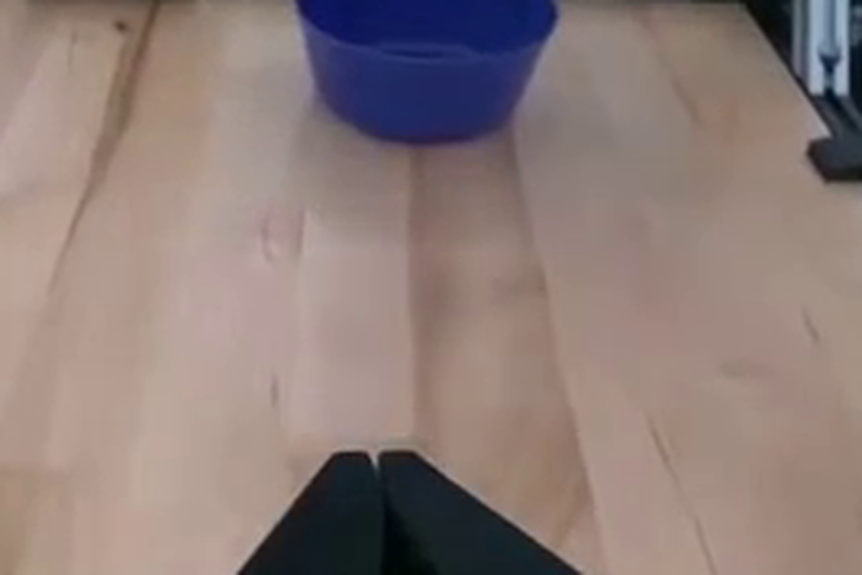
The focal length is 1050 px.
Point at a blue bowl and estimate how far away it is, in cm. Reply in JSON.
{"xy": [424, 27], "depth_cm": 52.7}
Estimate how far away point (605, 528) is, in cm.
30.8
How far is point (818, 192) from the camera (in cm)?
44.8
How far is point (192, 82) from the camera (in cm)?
51.4
